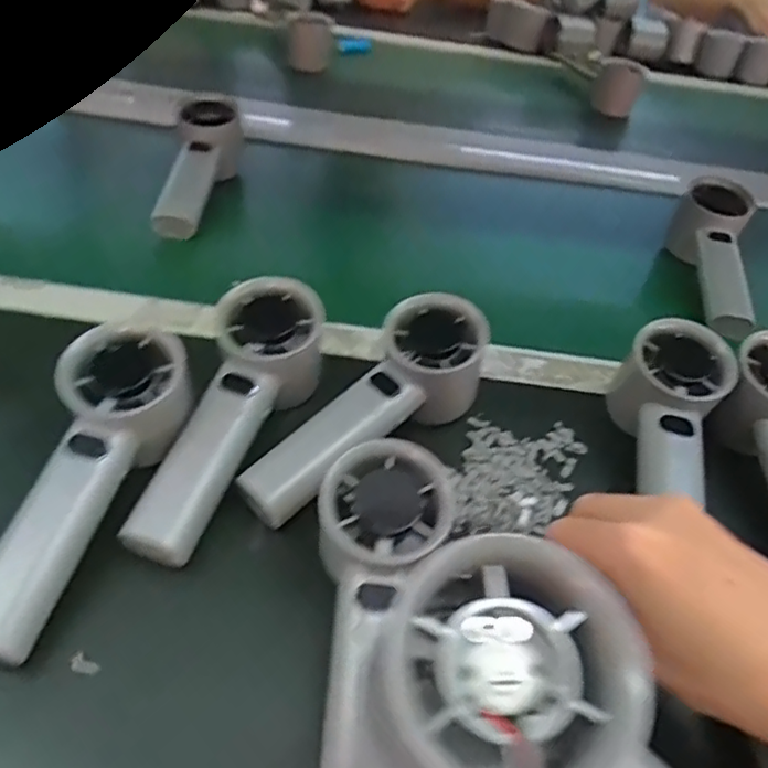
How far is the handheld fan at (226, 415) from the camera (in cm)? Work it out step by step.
Endpoints: (295, 278), (171, 567)
Physical size ≈ 16.6 cm
Apparent size = √((295 − 171)² + (567 − 278)²) = 314 px
Focal length ≈ 680 px
Depth = focal length × physical size / apparent size = 680 × 16.6 / 314 = 35.9 cm
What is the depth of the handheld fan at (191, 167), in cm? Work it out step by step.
Endpoints: (220, 96), (180, 240)
Physical size ≈ 12.7 cm
Apparent size = √((220 − 180)² + (240 − 96)²) = 149 px
Depth = focal length × physical size / apparent size = 680 × 12.7 / 149 = 58.0 cm
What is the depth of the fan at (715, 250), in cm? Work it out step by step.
Endpoints: (722, 180), (721, 335)
Physical size ≈ 12.8 cm
Apparent size = √((722 − 721)² + (335 − 180)²) = 155 px
Depth = focal length × physical size / apparent size = 680 × 12.8 / 155 = 56.2 cm
